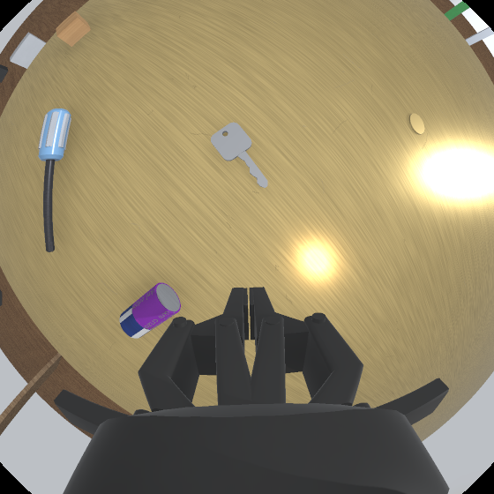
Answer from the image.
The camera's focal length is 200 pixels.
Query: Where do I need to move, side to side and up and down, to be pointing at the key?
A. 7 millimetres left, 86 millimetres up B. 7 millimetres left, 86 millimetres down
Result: A
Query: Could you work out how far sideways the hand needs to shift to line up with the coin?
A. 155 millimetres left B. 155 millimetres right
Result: B
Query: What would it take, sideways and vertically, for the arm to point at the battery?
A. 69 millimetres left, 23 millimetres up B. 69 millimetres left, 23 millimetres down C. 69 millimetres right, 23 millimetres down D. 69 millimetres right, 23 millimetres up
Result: B
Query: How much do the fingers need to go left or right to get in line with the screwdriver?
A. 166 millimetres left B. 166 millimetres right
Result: A
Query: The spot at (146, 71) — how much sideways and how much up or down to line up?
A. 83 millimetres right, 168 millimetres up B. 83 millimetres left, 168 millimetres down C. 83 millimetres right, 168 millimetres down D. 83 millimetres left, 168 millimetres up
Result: D
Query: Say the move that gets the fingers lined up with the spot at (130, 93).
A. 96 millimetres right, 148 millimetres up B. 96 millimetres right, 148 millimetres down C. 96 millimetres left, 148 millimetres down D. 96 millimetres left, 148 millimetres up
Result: D
